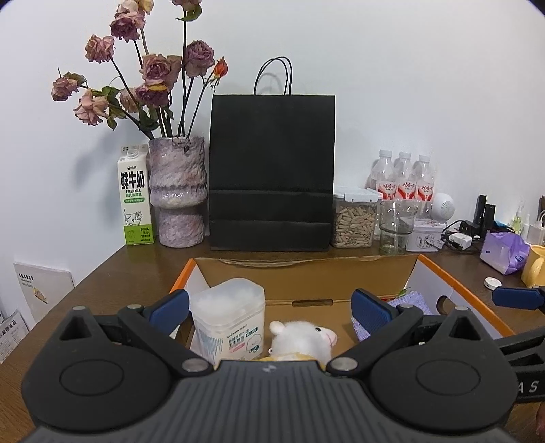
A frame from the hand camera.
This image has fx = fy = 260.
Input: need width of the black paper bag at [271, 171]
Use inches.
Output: 10 inches
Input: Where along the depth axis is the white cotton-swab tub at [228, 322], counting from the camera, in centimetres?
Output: 20 centimetres
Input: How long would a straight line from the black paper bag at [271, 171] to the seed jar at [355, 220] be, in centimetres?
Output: 21 centimetres
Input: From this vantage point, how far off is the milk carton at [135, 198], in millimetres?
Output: 519 millimetres
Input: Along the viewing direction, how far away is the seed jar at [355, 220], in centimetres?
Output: 53 centimetres
